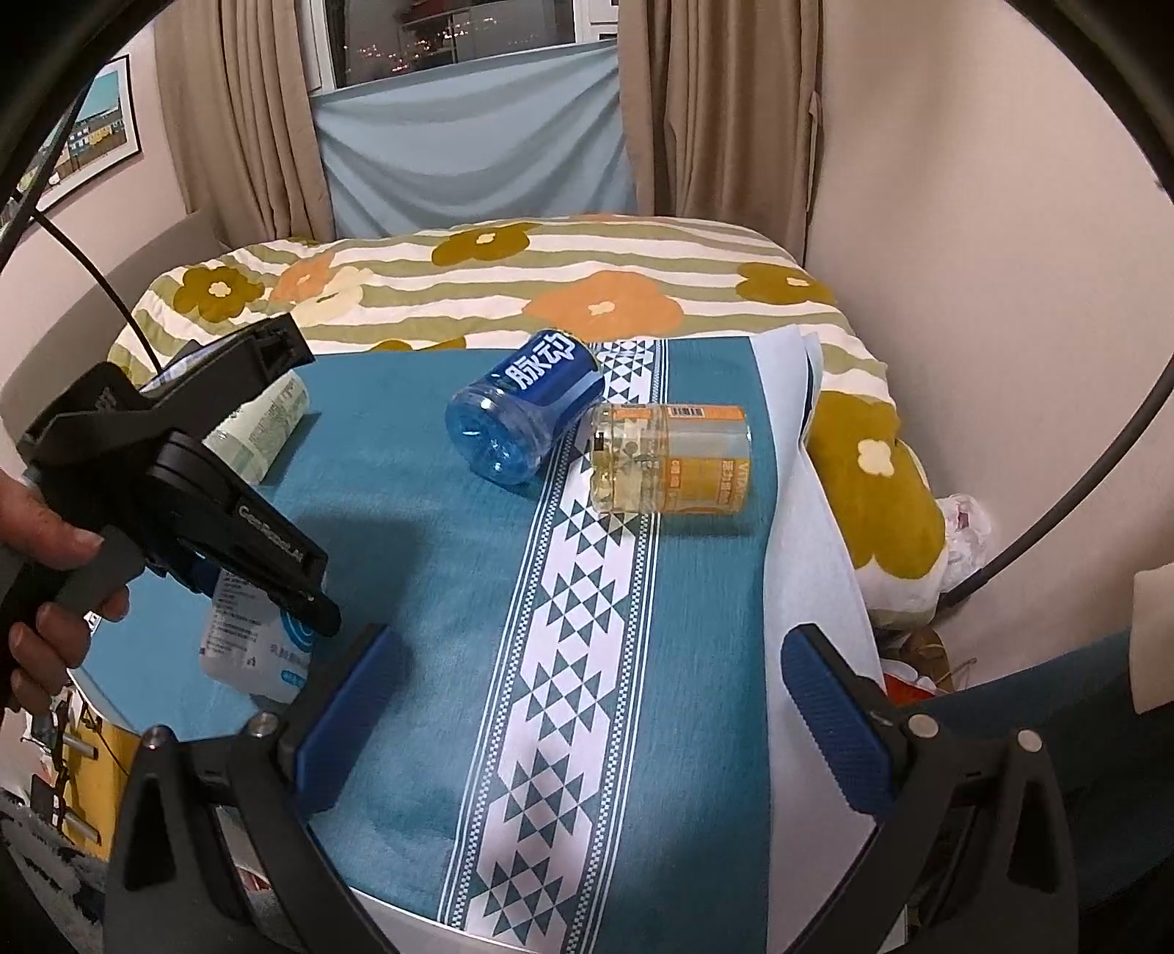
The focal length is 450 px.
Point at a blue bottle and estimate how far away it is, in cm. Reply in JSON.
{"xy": [503, 422], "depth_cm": 20.7}
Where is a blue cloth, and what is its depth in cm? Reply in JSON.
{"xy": [515, 133], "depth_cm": 93.5}
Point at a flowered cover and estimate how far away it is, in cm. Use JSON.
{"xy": [593, 276], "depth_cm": 73.5}
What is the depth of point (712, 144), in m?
0.880
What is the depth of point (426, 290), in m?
0.755
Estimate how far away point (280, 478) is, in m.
0.257
